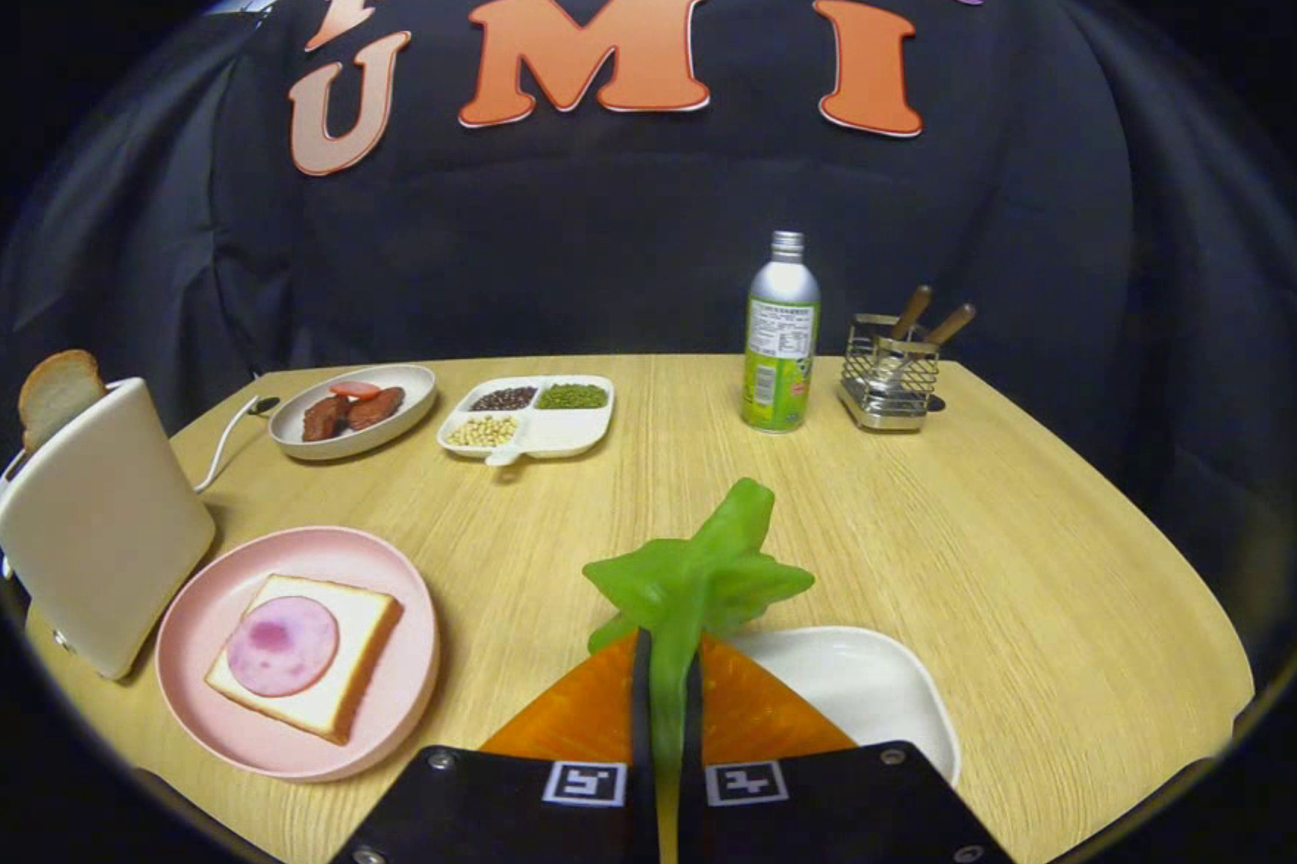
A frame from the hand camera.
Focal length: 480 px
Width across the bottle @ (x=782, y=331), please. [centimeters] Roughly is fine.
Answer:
Approx. 6cm
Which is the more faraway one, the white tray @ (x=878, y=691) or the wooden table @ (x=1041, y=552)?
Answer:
The wooden table
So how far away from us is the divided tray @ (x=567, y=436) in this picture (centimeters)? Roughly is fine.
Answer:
Approx. 43cm
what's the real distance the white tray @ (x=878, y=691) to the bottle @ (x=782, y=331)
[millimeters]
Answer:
Approx. 327mm
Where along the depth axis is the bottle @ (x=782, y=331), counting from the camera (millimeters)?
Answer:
Approx. 401mm
